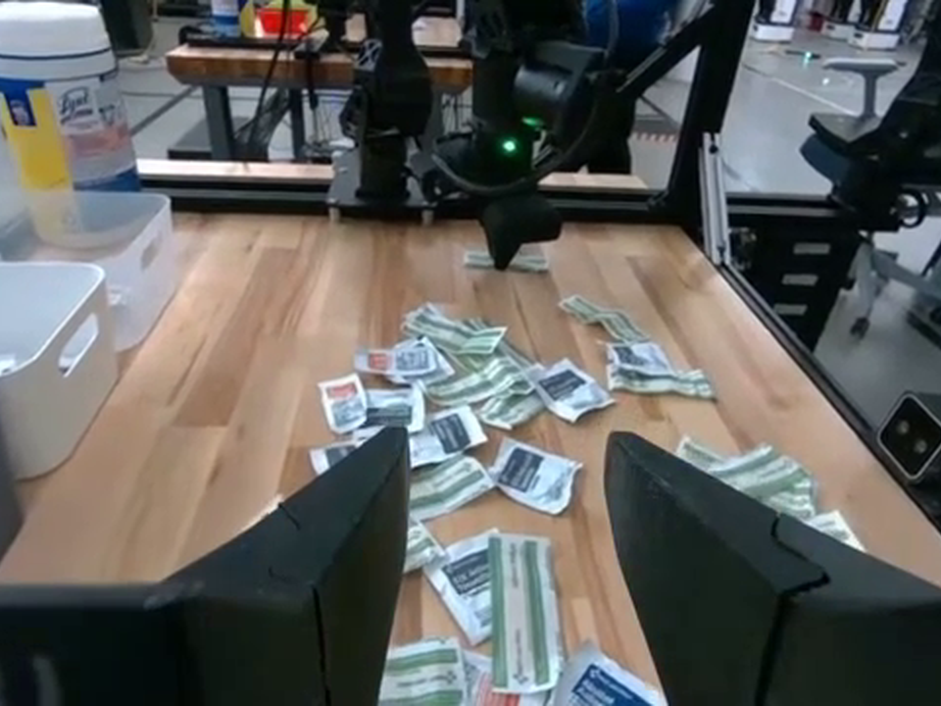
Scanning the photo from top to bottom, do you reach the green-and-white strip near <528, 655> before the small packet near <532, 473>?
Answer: no
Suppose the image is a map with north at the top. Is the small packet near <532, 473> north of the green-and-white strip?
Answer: yes
